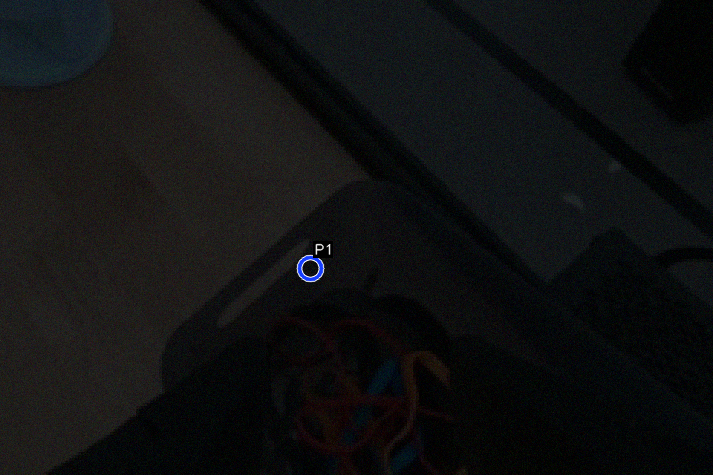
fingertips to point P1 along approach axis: 18.8 cm
